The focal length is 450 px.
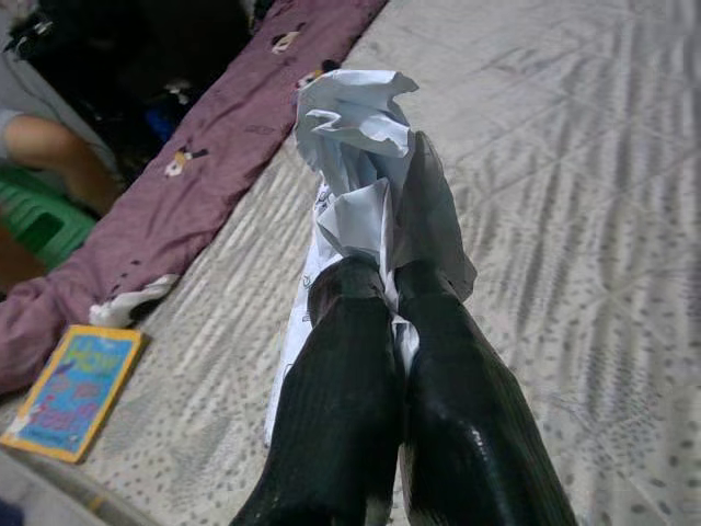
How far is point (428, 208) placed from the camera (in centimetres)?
9.9

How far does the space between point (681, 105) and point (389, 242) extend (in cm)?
60.9

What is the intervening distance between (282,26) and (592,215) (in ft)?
3.566

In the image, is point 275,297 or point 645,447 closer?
point 645,447

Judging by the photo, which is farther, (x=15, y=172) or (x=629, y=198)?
(x=15, y=172)

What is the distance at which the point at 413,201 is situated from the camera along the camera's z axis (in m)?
0.097

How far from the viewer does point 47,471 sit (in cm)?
60.1

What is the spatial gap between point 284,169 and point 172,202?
24.1 centimetres

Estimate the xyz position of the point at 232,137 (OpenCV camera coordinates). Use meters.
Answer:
(-0.250, -0.259, 0.960)

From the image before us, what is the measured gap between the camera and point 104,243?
0.899 meters

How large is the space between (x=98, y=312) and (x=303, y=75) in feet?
2.102

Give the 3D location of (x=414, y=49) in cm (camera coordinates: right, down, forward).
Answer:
(13.2, -42.1, 90.2)

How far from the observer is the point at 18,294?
2.502 ft

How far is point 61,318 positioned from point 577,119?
32.81 inches

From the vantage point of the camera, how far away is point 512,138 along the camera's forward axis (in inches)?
24.01

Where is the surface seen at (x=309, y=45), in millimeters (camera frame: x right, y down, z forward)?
(-97, -517, 1087)

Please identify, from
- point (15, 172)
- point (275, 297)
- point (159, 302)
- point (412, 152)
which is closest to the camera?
point (412, 152)

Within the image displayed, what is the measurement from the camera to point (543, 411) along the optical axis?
374 millimetres

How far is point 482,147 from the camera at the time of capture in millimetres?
624

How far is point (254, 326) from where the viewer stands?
0.591 metres

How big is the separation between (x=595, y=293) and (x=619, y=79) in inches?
13.82

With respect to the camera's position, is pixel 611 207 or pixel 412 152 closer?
pixel 412 152

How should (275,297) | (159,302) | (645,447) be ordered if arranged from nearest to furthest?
(645,447), (275,297), (159,302)
